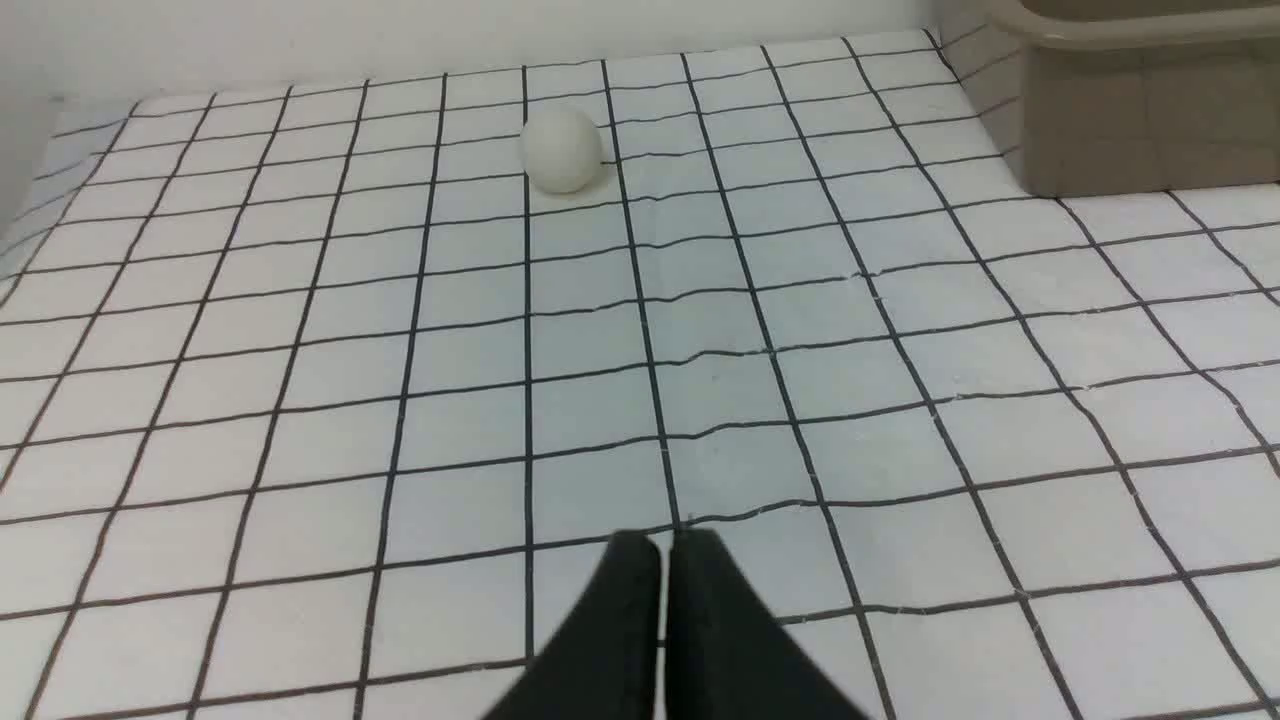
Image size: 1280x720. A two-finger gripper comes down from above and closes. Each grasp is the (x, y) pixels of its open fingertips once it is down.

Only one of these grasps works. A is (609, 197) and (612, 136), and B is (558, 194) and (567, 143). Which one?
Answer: B

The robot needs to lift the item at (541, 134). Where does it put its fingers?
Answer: [[501, 165], [626, 167]]

